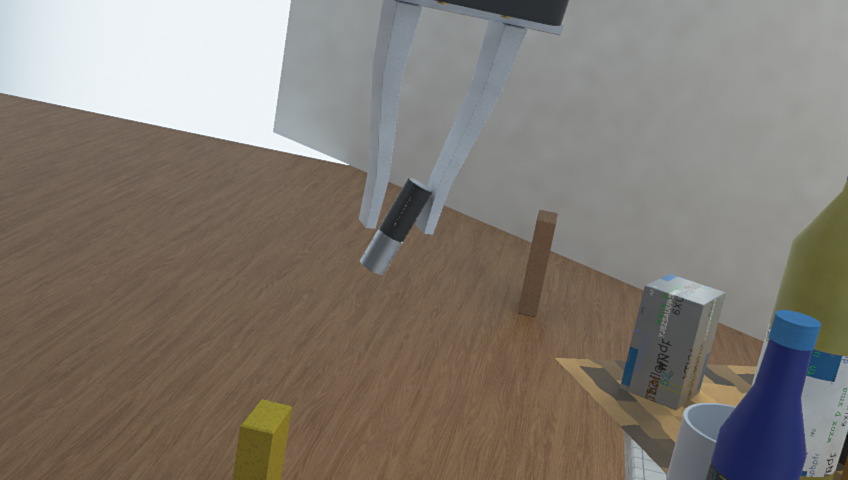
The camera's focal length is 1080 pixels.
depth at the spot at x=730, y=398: 1.199 m
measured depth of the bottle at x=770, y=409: 0.728 m
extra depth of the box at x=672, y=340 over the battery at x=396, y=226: 0.589 m
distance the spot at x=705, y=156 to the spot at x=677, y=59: 0.396 m
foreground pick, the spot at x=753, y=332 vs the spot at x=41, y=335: the spot at x=41, y=335
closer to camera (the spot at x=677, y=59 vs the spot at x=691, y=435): the spot at x=691, y=435
